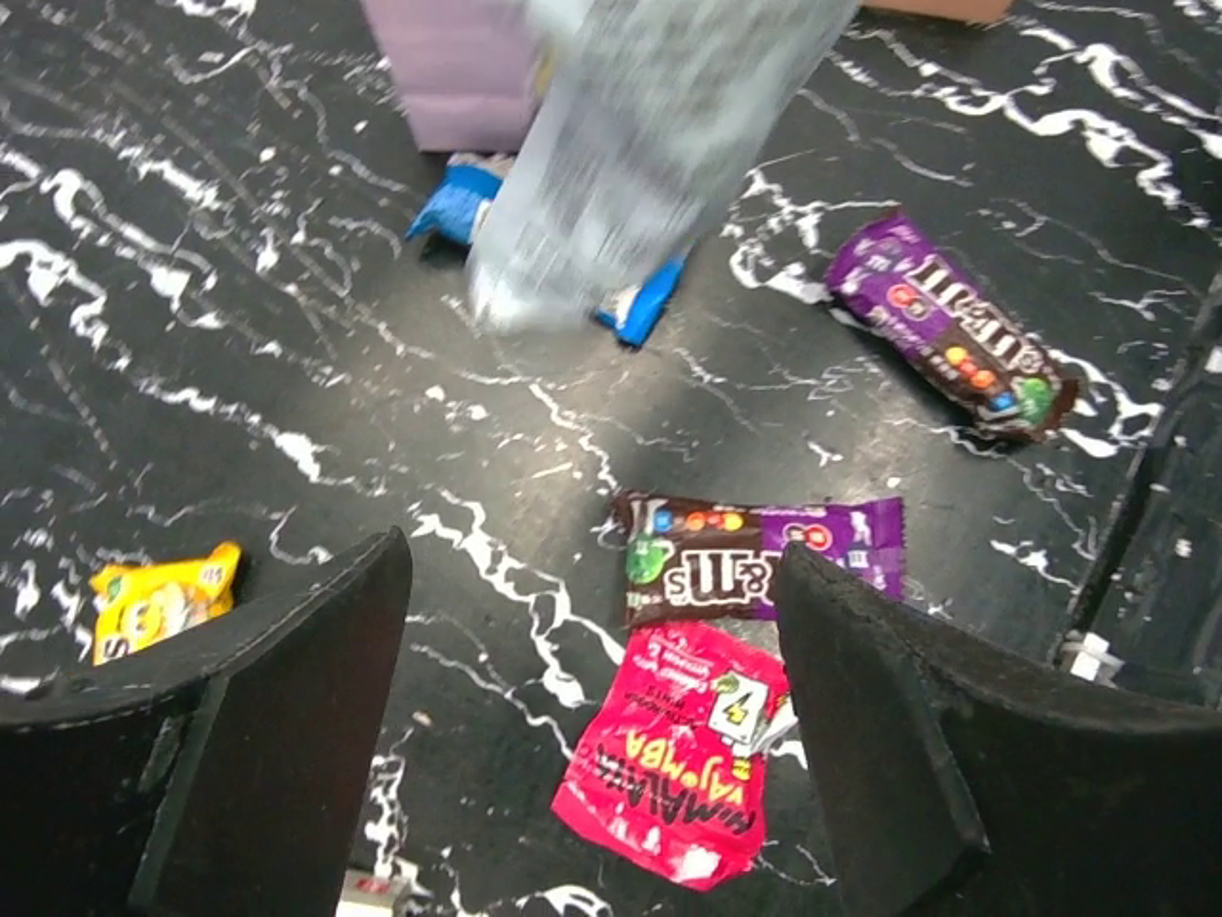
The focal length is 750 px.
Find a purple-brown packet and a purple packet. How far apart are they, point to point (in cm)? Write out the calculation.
Purple-brown packet: at (762, 554), depth ≈ 31.9 cm
Purple packet: at (953, 342), depth ≈ 33.4 cm
Difference in the image plane ≈ 12.9 cm
Depth difference = 33.4 − 31.9 = 1.5 cm
Straight-line distance = √(difference in the image plane² + depth difference²) = √(12.9² + 1.5²) = 13.0 cm
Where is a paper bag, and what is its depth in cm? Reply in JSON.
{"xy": [459, 65], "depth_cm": 30.7}
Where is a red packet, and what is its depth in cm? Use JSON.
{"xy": [673, 757], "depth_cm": 31.6}
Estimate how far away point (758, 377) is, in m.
0.36
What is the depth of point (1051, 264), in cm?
36.7
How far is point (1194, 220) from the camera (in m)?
0.37
